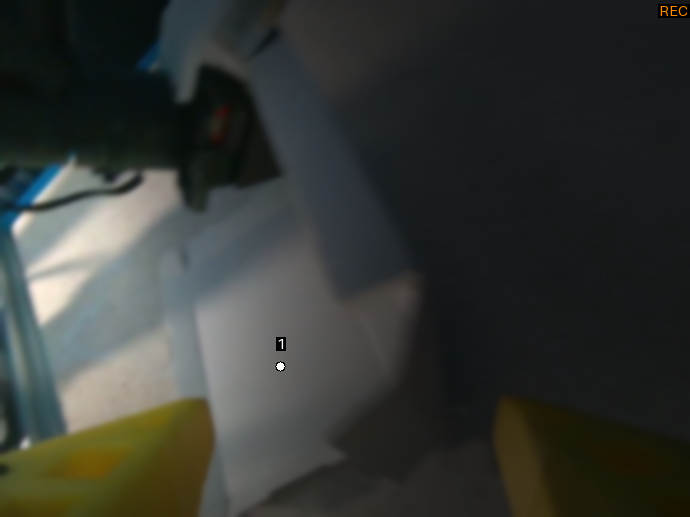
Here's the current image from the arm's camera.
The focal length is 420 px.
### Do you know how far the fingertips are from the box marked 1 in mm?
I'd put it at 207 mm.

